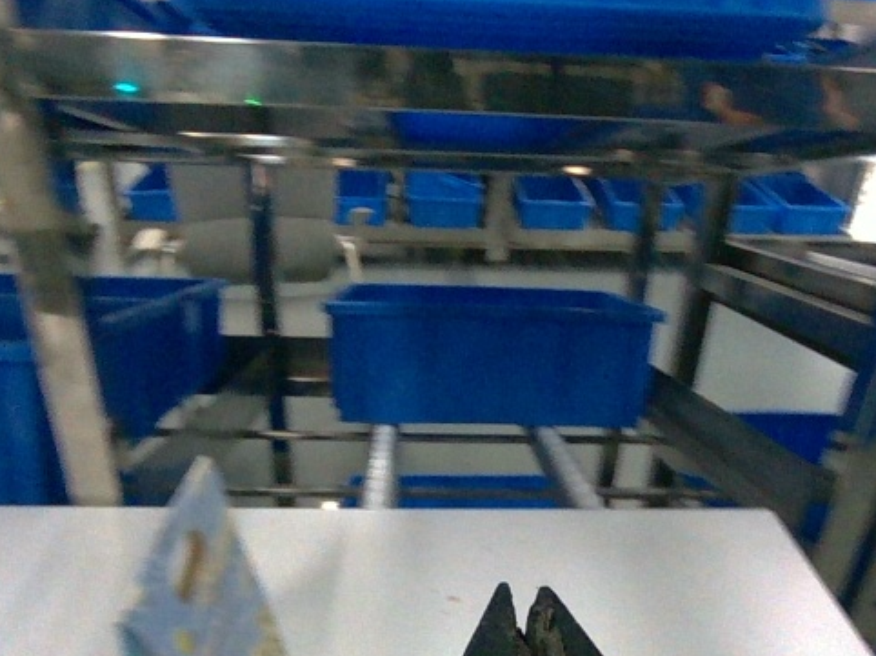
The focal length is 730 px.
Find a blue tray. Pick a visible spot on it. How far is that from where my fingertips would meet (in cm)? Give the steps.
Where the fingertips would meet: at (526, 604), depth ≈ 10.1 cm
Blue tray: at (420, 355), depth ≈ 98.7 cm
Forward = object depth − fingertip depth = 98.7 − 10.1 = 88.6 cm
Right of the fingertips ≈ -6.4 cm
Down from the fingertips ≈ -13.7 cm
Distance = √(forward² + right² + down²) = √(88.6² + (-6.4)² + (-13.7)²) = 89.9 cm
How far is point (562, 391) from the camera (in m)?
1.012
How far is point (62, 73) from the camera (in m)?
0.441
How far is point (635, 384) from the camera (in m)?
1.013
